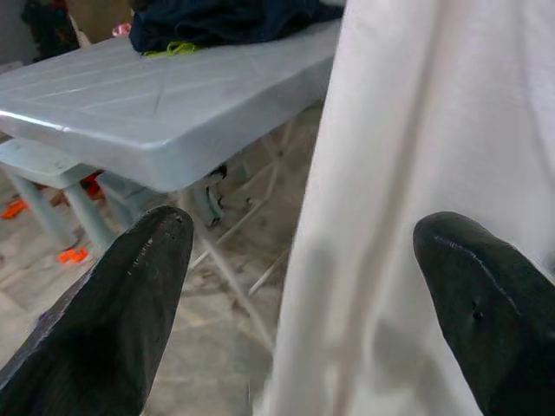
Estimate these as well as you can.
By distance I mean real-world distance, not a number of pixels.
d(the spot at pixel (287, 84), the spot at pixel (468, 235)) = 12.7 inches
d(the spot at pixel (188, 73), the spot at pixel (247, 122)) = 7.4 inches
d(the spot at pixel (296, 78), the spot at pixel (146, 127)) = 6.6 inches
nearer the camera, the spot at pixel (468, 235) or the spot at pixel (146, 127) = the spot at pixel (468, 235)
